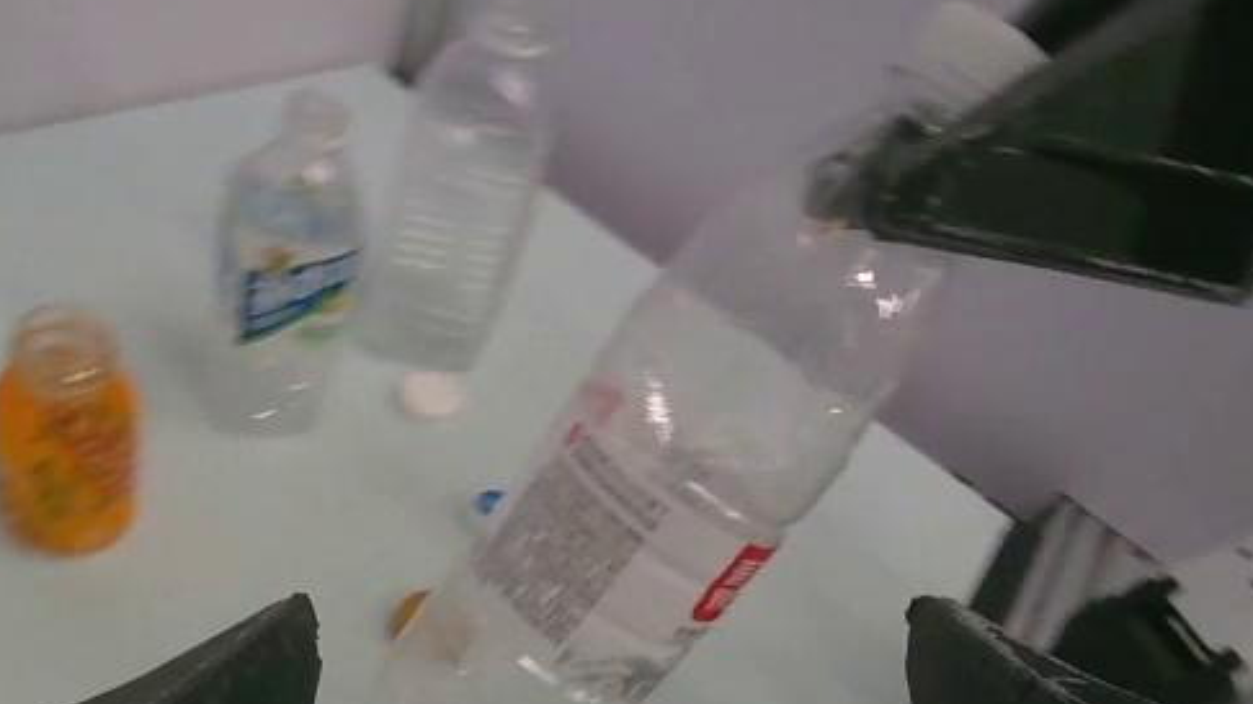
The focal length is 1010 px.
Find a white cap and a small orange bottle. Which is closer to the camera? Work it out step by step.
White cap: pixel (975, 55), depth: about 21.6 cm
Small orange bottle: pixel (63, 416), depth: about 42.6 cm
Compare the depths: 21.6 < 42.6
Answer: white cap
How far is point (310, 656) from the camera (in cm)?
14.9
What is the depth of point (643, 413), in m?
0.22
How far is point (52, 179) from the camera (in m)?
0.66
